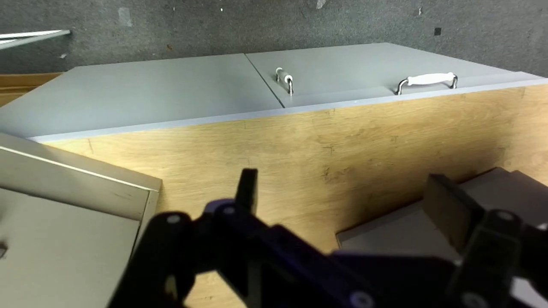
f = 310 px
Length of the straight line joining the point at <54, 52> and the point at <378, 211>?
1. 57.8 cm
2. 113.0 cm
2
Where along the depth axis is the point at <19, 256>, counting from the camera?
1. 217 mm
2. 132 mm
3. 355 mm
3
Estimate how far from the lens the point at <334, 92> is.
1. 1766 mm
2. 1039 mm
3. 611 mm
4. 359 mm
3
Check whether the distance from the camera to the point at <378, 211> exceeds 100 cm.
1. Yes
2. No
2
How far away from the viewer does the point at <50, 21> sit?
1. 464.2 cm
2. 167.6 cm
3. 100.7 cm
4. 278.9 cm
3
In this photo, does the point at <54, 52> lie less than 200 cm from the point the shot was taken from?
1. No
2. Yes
2
